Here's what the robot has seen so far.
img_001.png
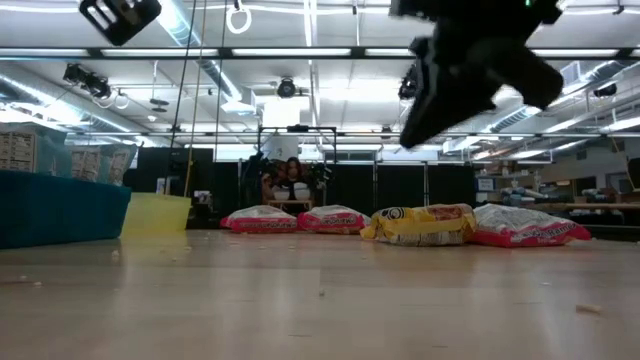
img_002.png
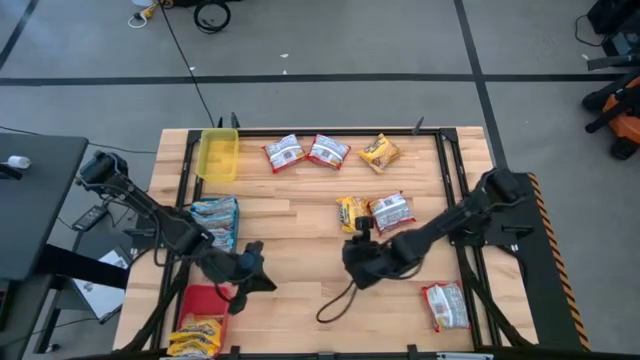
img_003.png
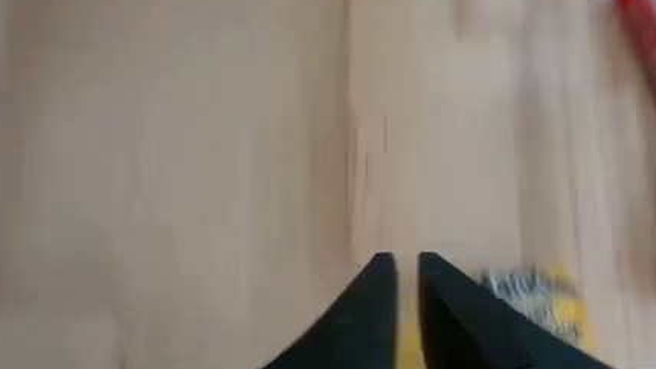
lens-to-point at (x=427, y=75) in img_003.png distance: 10.6 inches
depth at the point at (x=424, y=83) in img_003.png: 10.5 inches
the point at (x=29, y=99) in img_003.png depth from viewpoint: 7.1 inches
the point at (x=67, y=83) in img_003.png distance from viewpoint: 7.4 inches
